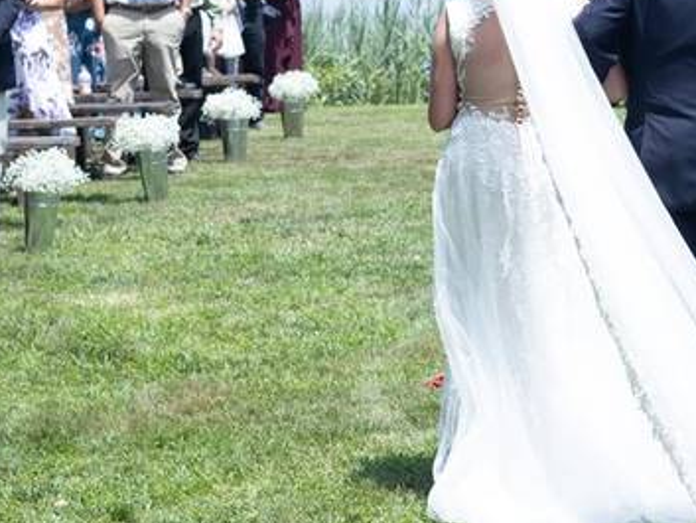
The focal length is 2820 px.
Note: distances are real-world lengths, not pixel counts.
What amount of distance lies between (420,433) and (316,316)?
3.04 m

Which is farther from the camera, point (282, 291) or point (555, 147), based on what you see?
point (282, 291)

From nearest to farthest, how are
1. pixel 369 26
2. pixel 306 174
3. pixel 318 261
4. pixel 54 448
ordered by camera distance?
pixel 54 448 < pixel 318 261 < pixel 306 174 < pixel 369 26

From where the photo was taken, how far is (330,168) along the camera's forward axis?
71.3 ft

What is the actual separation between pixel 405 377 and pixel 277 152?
38.5 ft

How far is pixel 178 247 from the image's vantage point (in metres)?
16.5

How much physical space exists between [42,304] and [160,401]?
9.29ft

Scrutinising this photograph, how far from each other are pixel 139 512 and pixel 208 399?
2.02 m

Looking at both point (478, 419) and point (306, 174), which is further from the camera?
point (306, 174)

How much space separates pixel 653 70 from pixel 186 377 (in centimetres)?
382

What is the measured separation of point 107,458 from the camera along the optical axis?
34.1 feet

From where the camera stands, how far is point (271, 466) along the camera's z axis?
10.1 metres

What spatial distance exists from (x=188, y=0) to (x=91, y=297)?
7533mm

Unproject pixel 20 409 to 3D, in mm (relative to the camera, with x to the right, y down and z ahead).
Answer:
(-1293, 586, 11339)

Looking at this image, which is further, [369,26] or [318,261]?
[369,26]

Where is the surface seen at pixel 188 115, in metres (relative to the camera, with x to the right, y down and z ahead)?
(-1.28, -1.17, 22.84)

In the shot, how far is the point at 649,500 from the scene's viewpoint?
28.8 ft

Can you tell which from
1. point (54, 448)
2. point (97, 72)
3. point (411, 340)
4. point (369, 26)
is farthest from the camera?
point (369, 26)

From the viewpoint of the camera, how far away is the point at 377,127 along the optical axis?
26.1 metres

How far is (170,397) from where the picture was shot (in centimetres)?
1151

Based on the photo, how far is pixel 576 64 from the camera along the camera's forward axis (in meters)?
8.44

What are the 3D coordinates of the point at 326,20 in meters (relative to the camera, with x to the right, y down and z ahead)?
(-0.27, -3.02, 35.48)

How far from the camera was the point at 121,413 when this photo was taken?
1122 centimetres
